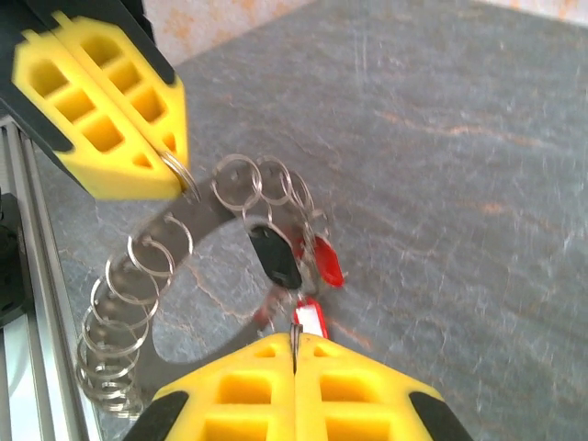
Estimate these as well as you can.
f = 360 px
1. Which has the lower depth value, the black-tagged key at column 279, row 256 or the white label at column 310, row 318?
black-tagged key
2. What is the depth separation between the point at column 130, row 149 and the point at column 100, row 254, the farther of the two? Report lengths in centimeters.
24.3
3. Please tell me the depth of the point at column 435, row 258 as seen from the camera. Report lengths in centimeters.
29.8
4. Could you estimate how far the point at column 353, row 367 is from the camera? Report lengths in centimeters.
7.2
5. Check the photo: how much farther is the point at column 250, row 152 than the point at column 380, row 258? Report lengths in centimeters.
12.3
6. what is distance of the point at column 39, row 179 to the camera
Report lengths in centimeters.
47.1
